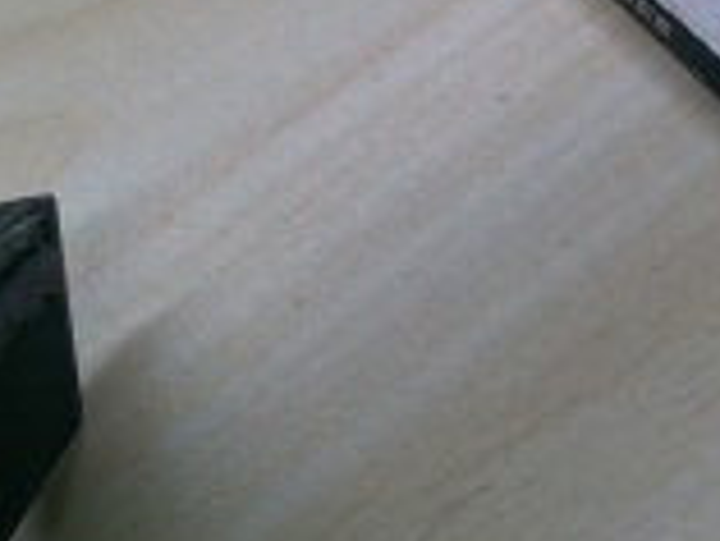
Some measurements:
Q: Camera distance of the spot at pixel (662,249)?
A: Estimated at 0.103 meters.
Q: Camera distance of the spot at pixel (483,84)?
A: Estimated at 0.112 meters.
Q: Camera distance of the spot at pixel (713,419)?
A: Estimated at 0.096 meters.
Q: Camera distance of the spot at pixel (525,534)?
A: Estimated at 0.094 meters.
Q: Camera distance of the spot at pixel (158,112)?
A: Estimated at 0.115 meters.
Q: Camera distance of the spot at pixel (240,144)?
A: Estimated at 0.113 meters.
